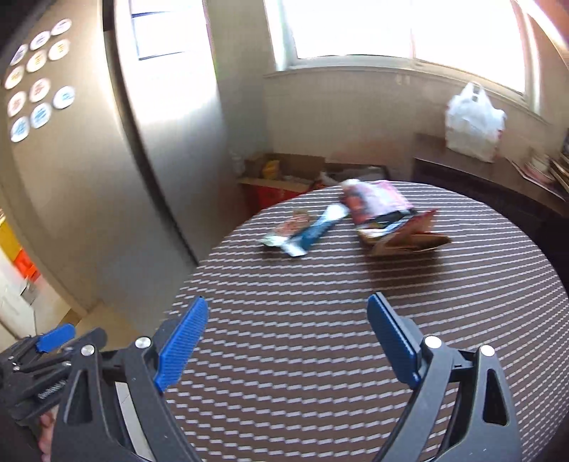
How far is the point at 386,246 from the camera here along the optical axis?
20.1 cm

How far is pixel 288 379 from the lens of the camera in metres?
0.146

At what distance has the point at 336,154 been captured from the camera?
1.148m

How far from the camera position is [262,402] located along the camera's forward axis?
13.2 centimetres

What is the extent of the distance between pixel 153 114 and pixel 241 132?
32.21 inches

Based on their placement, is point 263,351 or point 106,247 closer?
point 263,351

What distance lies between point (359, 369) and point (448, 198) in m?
0.320

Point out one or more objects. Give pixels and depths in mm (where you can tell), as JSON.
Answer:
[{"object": "pink packet", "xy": [377, 201], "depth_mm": 280}, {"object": "white plastic bag", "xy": [475, 123]}]

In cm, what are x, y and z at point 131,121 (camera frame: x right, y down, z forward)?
(-53.5, -40.6, 53.3)

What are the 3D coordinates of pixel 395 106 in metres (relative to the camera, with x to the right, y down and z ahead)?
(0.517, -0.628, 0.805)

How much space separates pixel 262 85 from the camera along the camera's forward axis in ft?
3.443

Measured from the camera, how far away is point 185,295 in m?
0.224

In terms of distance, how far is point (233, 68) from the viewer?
3.349ft

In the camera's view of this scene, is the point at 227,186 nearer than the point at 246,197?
Yes

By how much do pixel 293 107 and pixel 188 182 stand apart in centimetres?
71.6

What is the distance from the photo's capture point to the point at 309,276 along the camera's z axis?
0.728 feet

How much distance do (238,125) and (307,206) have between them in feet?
4.174

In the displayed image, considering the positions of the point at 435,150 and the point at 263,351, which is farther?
the point at 435,150
